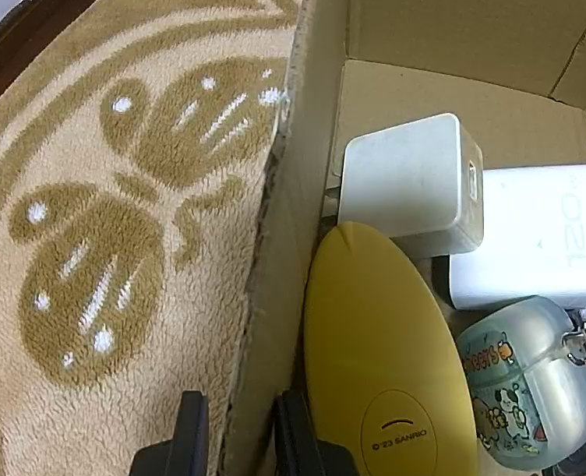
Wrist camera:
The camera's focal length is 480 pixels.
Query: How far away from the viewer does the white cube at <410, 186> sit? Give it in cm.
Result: The camera is 16 cm from the white cube at <410, 186>.
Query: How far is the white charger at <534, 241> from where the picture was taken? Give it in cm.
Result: Estimated at 15 cm.
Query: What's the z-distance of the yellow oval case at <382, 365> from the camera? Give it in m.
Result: Roughly 0.14 m.
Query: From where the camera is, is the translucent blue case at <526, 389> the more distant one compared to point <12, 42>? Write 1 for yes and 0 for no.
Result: 0
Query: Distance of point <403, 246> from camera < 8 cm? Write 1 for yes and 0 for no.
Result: 0
